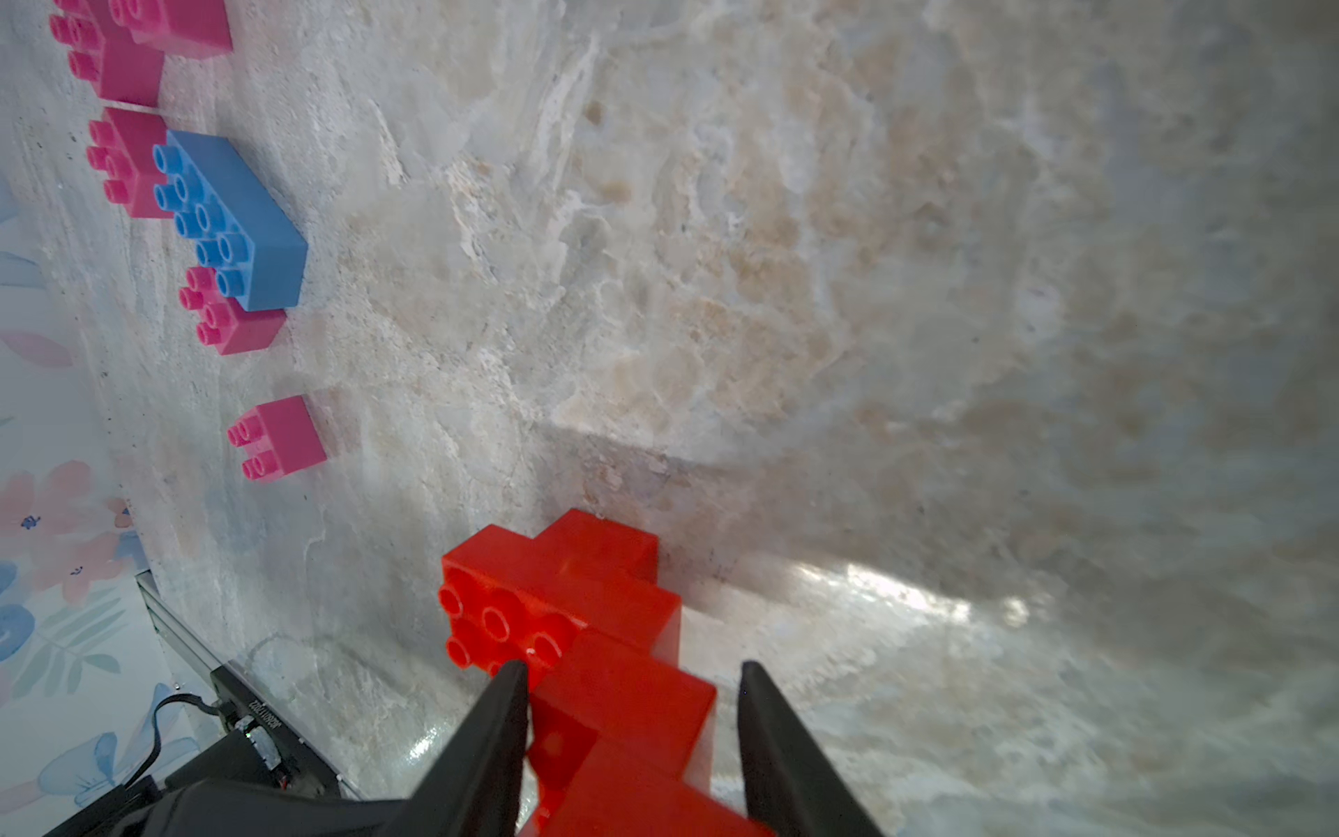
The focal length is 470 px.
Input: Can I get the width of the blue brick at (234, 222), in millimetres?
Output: 33 mm
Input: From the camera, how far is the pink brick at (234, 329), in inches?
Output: 7.8 in
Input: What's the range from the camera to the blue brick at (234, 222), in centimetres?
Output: 17.4 cm
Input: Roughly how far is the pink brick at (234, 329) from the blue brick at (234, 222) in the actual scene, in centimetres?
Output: 4.6 cm
